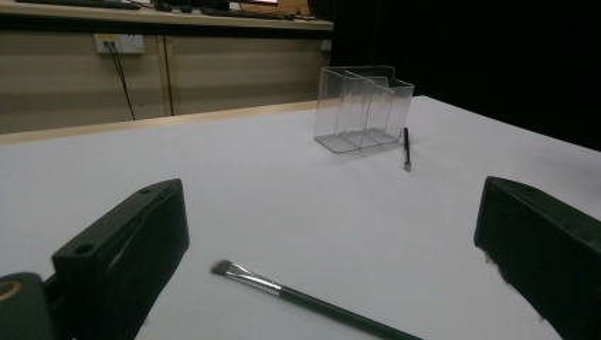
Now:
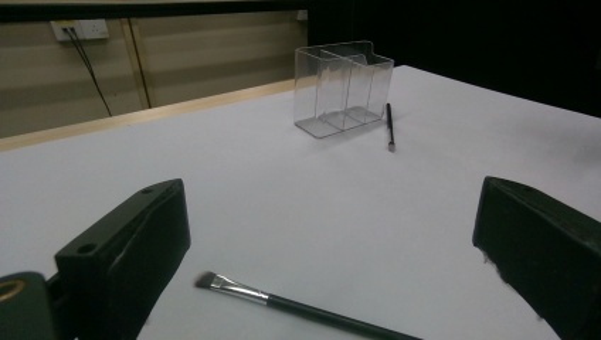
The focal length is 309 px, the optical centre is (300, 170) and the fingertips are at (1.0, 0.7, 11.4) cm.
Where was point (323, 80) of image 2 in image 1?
[345, 102]
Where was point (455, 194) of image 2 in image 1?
[467, 214]
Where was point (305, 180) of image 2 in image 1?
[321, 189]
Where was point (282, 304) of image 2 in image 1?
[294, 296]
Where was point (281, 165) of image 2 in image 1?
[298, 173]
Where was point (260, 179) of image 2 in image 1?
[277, 184]
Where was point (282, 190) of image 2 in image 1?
[299, 196]
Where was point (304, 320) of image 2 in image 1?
[313, 313]
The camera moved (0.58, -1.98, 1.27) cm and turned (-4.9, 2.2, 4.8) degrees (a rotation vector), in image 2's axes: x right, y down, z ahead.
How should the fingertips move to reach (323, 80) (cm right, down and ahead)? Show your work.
In image 1: (345, 102)
Lens distortion: small
Corrected for the turn = (345, 102) rotated by (4.9, -2.2, -4.8) degrees = (327, 71)
Parallax in y = 71 − 80 = -9 px, too small to triangulate
Depth by eye ≈ 35.6 cm
Right of the camera = (x − centre x) × depth ÷ focal length = (323 − 300) × 35.6 ÷ 309 = 2.6 cm
Down from the camera = (y − centre y) × depth ÷ focal length = (80 − 170) × 35.6 ÷ 309 = -10.4 cm
Offset = (right, down, depth) − fingertips = (2.6, -10.4, 35.6) − (1.0, 0.7, 11.4) = (1.6, -11.1, 24.2) cm
Is that point where the fingertips would close? no
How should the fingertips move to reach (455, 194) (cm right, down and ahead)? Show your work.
In image 1: (467, 214)
Lens distortion: small
Corrected for the turn = (467, 214) rotated by (4.9, -2.2, -4.8) degrees = (453, 174)
Parallax in y = 174 − 194 = -20 px
Pixels from centre = 174 − 170 = 4 px
Depth = (focal length × move down − pixels from centre × move ahead) ÷ parallax = (309 × (-1.98) − 4 × 1.27) ÷ (-20) = (-611.82 − 5.08) ÷ (-20) = -616.9 ÷ (-20) = 30.8 cm
Right of the camera = (x − centre x) × depth ÷ focal length = (455 − 300) × 30.8 ÷ 309 = 15.4 cm
Down from the camera = (y − centre y) × depth ÷ focal length = (194 − 170) × 30.8 ÷ 309 = 2.4 cm
Offset = (right, down, depth) − fingertips = (15.4, 2.4, 30.8) − (1.0, 0.7, 11.4) = (14.4, 1.7, 19.4) cm
Is that point where the fingertips would close? no
